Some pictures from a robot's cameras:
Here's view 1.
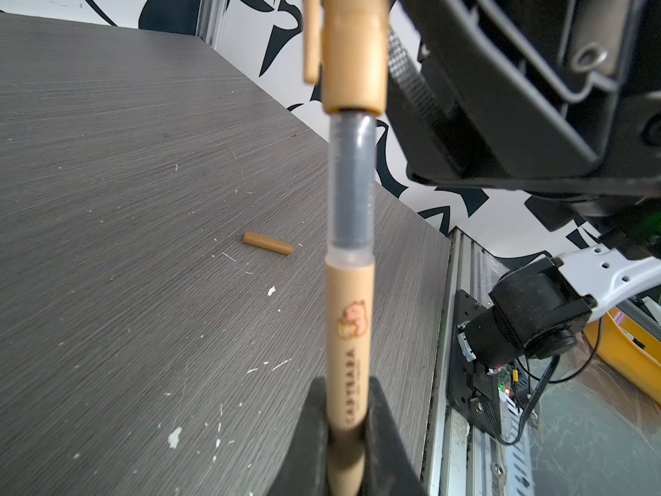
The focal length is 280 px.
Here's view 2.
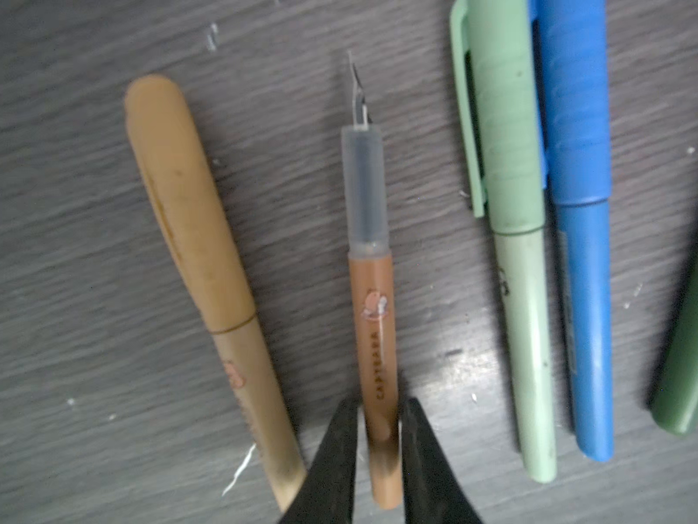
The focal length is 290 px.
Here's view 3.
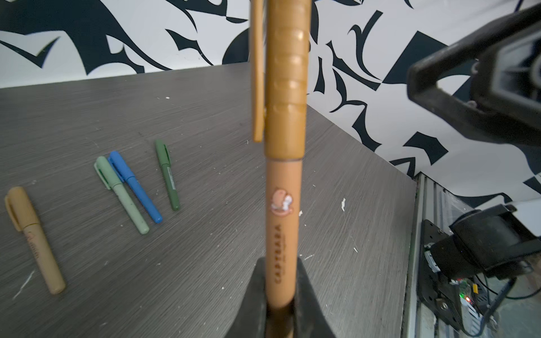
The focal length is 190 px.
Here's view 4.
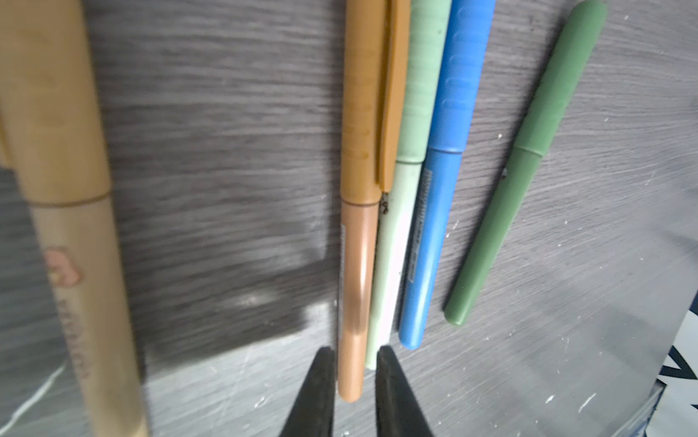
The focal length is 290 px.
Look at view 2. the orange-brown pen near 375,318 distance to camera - 79 millimeters
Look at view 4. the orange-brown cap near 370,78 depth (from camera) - 73 millimeters
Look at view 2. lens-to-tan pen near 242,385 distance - 87 millimeters
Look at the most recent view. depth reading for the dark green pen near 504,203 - 124 millimeters
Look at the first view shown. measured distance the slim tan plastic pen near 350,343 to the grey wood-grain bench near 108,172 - 345 millimeters
